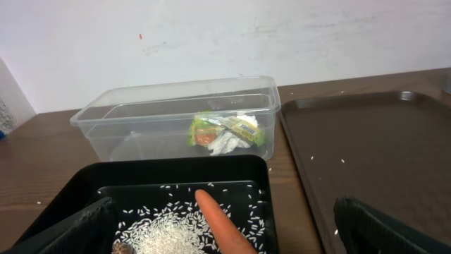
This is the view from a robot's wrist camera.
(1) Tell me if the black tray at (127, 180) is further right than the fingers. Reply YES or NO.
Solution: NO.
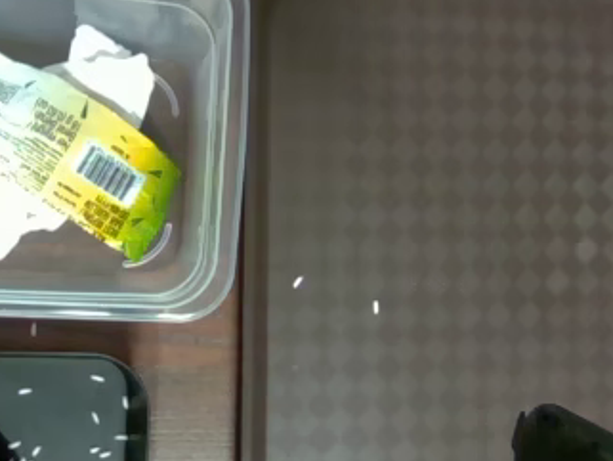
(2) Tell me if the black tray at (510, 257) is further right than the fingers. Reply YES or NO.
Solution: YES.
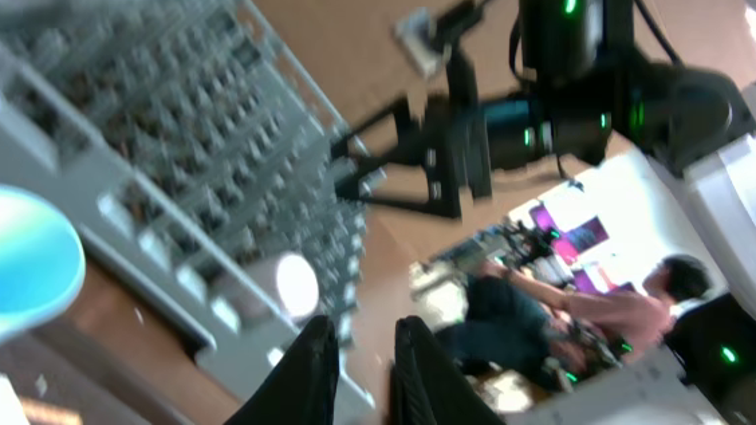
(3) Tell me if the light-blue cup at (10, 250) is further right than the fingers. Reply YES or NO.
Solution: NO.
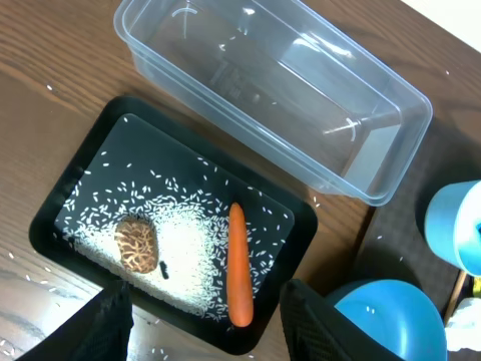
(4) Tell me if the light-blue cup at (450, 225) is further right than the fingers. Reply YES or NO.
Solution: YES.
